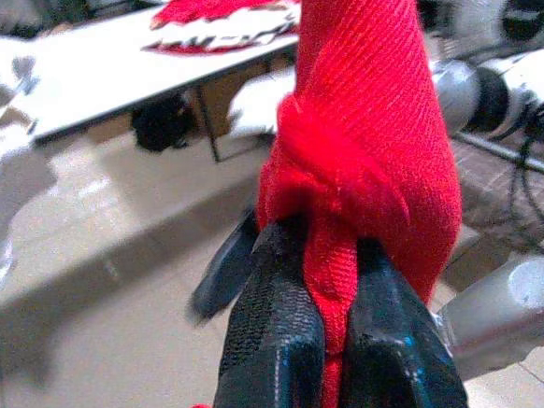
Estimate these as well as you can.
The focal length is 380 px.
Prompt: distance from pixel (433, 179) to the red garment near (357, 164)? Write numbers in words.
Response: twenty millimetres

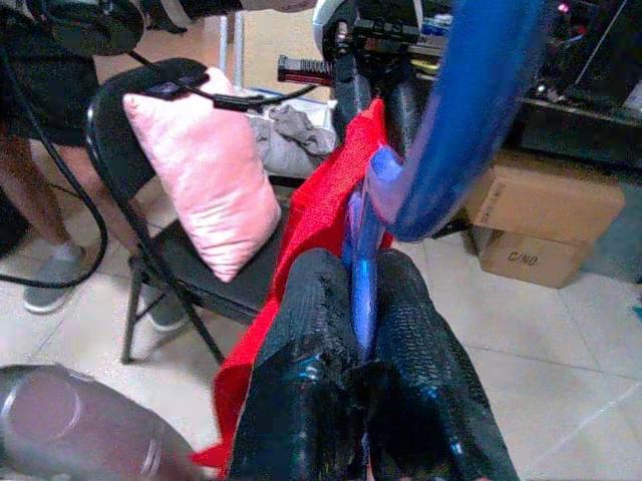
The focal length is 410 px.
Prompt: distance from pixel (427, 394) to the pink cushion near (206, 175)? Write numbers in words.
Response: seven hundred fifty-five millimetres

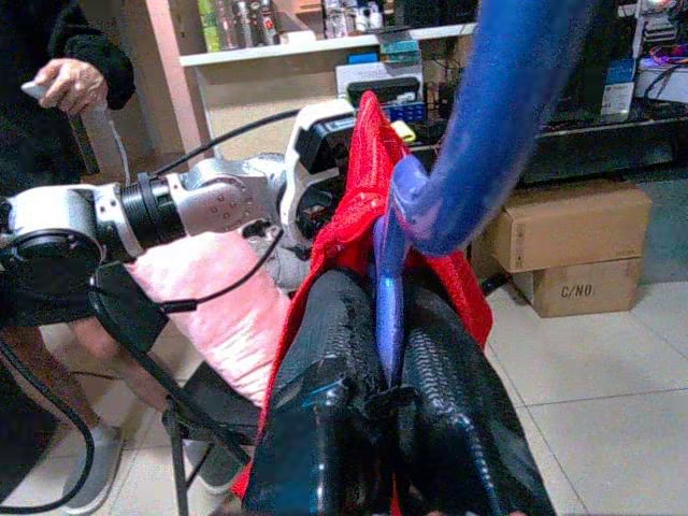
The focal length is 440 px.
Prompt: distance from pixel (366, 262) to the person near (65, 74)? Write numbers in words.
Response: eight hundred forty-nine millimetres

